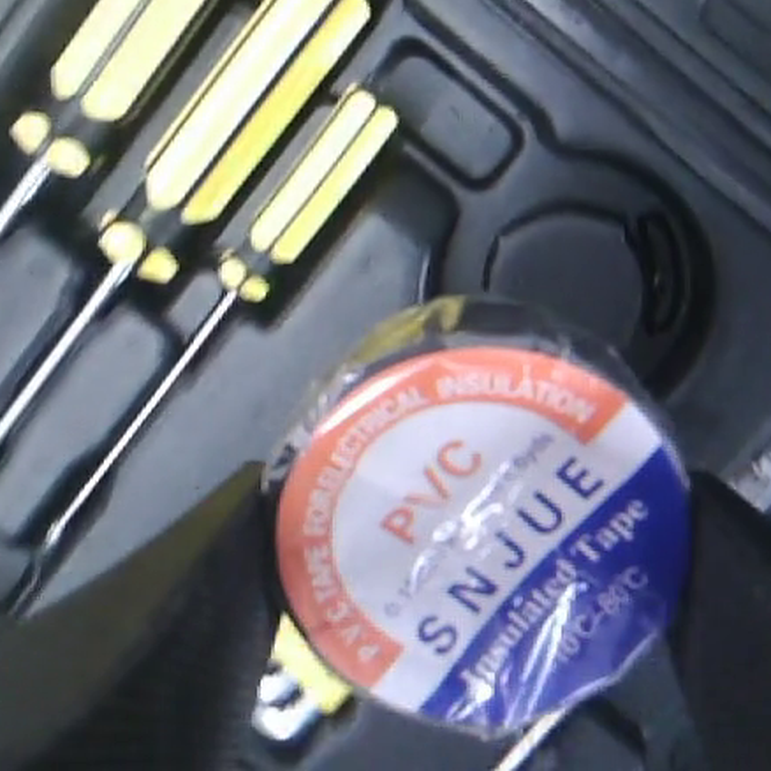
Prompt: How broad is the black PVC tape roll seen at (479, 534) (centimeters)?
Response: 5.2 centimeters

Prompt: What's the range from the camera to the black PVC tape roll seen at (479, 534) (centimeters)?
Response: 10.7 centimeters

